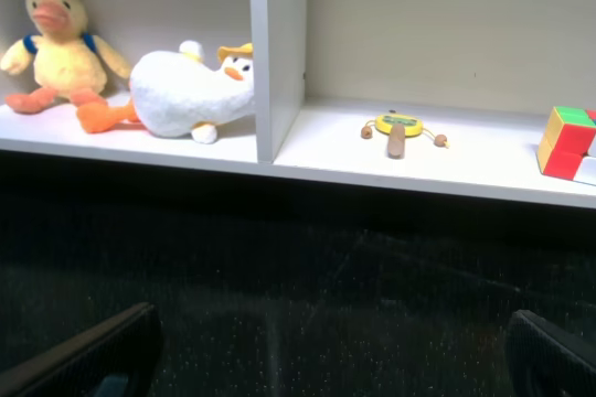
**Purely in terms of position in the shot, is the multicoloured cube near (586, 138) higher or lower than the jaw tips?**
In the shot, the multicoloured cube near (586, 138) appears higher than the jaw tips.

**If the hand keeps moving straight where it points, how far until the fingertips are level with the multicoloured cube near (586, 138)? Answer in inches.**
For the fingertips to be even with the multicoloured cube near (586, 138), the arm must advance 8.3 in.

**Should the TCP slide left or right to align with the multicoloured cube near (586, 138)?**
Compared with the jaws, the multicoloured cube near (586, 138) is off to the right.

